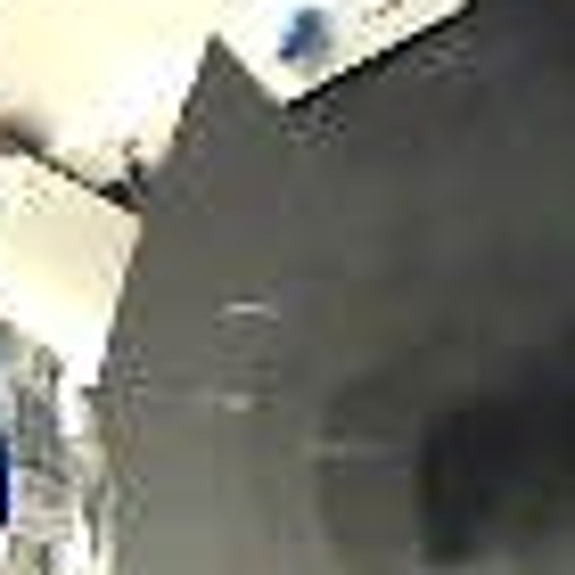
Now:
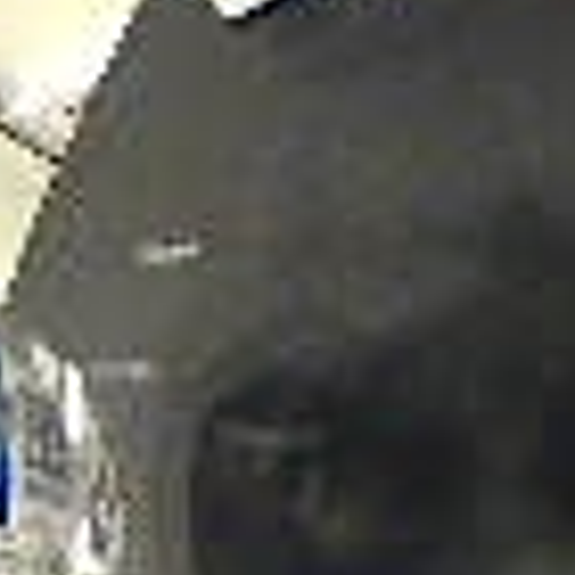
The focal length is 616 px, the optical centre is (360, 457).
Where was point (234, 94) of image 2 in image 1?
[287, 173]
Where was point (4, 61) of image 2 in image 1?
[50, 102]
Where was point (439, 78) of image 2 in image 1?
[454, 161]
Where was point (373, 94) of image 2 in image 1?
[403, 174]
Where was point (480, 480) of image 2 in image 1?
[493, 470]
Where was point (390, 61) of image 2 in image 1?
[415, 144]
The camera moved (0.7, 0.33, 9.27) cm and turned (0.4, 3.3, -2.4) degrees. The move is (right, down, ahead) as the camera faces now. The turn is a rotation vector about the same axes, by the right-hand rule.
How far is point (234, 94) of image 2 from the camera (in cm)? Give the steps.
In image 1: (287, 173)
Lens distortion: too large to triangulate
Depth by eye ≈ 32.0 cm
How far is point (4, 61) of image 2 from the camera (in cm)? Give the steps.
In image 1: (50, 102)
Lens distortion: too large to triangulate
Depth by eye ≈ 82.7 cm
